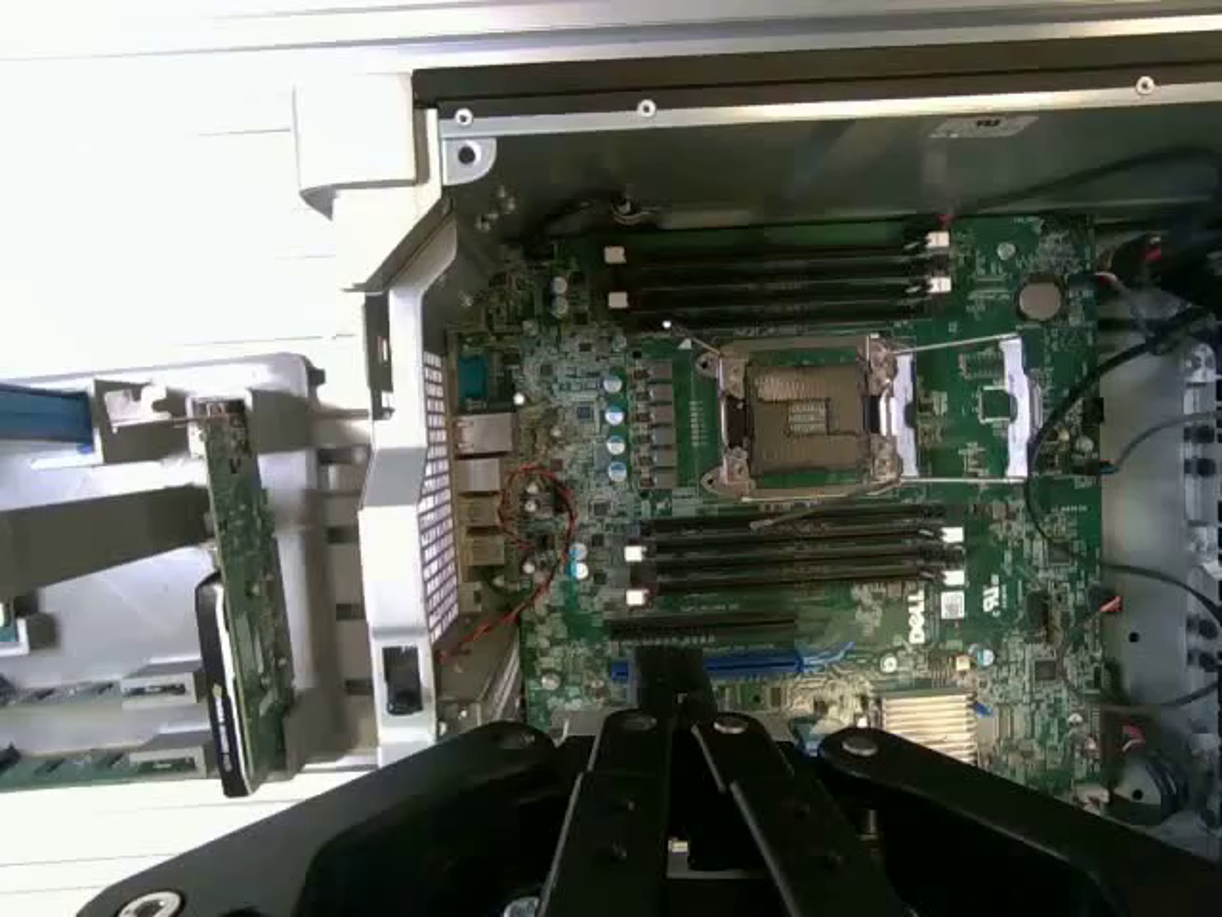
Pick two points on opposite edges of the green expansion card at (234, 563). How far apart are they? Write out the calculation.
Real size ≈ 16.2 cm
Edge pixels: (213, 400), (262, 780)
Apparent size = √((262 − 213)² + (780 − 400)²) = 383 px
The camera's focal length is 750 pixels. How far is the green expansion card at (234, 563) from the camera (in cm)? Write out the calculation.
Distance from the camera = focal length × real size / apparent size = 750 × 16.2 / 383 = 31.7 cm
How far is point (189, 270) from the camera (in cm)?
37.9
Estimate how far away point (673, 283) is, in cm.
35.4
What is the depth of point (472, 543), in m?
0.347
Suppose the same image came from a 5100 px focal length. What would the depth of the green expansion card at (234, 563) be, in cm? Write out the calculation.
Distance from the camera = focal length × real size / apparent size = 5100 × 16.2 / 383 = 215.7 cm
